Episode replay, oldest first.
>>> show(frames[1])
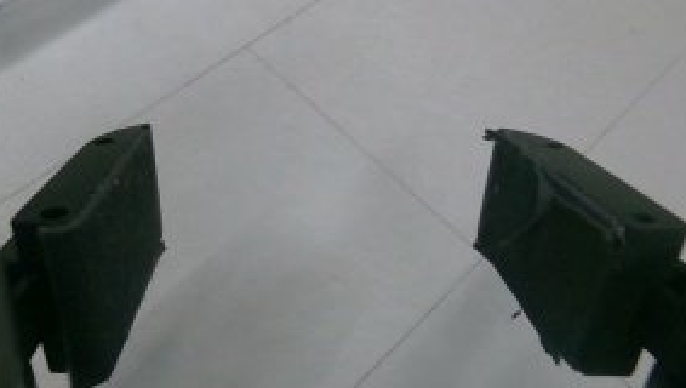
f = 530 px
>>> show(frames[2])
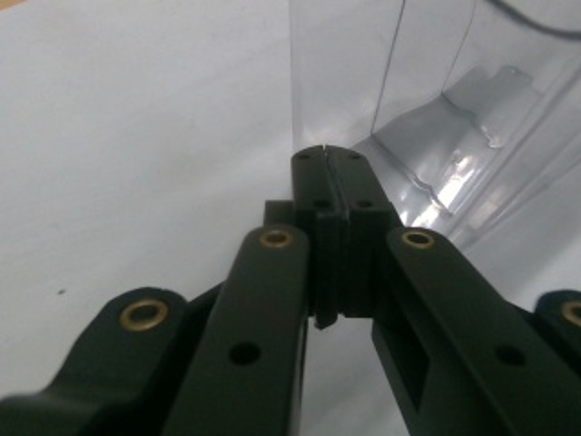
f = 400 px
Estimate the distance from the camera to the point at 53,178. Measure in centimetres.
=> 15.6 cm
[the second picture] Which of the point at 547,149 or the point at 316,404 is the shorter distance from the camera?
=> the point at 316,404
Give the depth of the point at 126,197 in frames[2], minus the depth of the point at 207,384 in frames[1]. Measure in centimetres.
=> 3.9 cm
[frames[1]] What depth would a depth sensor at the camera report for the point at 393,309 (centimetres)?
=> 12.8 cm
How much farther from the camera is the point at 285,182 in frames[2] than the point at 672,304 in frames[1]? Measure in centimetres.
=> 7.7 cm
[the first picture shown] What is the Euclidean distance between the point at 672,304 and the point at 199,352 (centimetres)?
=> 9.0 cm
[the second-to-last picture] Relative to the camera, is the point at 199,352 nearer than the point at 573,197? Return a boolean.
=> false
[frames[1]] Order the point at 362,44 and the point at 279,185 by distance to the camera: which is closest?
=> the point at 279,185
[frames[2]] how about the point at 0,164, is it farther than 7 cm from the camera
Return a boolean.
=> true
